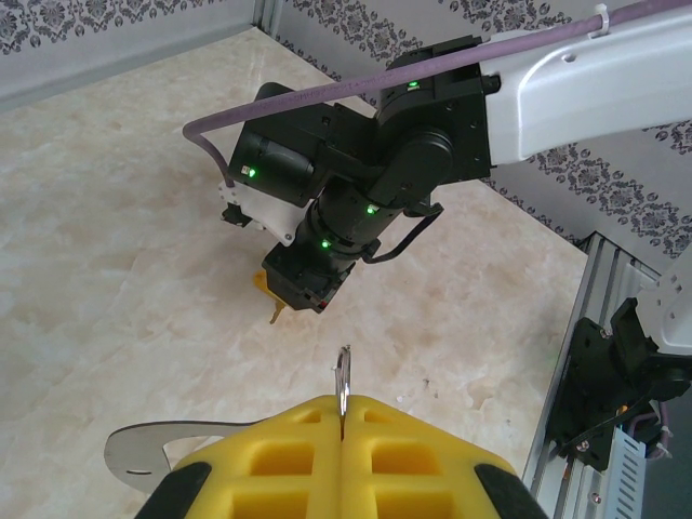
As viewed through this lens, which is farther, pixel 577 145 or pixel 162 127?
pixel 577 145

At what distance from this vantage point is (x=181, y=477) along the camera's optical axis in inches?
2.40

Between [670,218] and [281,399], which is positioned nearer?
[281,399]

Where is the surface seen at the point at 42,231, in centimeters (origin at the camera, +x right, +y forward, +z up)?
(-29.8, 42.4, 3.1)

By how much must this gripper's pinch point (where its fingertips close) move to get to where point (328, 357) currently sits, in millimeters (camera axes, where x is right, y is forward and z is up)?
(-12, 346, -63)

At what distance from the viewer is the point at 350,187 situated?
28.6cm

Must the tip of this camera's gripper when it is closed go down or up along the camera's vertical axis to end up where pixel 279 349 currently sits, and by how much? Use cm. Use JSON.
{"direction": "down", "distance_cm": 5.3}

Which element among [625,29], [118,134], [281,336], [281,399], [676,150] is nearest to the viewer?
[625,29]

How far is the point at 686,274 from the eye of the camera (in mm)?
361

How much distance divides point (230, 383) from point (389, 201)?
0.236 metres

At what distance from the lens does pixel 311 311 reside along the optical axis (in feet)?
1.526

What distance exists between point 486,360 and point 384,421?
0.457m

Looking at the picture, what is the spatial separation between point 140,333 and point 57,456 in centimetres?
11.4

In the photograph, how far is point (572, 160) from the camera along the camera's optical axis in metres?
0.679

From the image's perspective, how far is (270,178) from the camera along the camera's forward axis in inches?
11.11

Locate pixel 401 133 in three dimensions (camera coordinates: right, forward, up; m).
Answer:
(0.035, 0.238, 0.073)

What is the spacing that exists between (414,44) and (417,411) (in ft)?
1.949

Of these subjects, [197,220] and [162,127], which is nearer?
[197,220]

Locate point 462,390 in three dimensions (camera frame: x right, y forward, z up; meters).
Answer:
(0.135, 0.464, -0.140)

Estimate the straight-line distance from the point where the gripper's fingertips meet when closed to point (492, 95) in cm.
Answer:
18.9

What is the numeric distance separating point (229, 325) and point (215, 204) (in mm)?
162

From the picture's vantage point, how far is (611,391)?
467 millimetres

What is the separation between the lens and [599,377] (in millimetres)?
476

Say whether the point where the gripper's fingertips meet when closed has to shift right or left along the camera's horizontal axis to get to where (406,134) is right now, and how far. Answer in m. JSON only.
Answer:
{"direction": "right", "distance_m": 0.036}

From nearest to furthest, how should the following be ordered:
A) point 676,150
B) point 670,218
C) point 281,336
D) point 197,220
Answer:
point 281,336, point 197,220, point 676,150, point 670,218

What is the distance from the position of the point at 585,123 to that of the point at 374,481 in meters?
0.232

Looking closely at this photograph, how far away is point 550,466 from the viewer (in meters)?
0.444
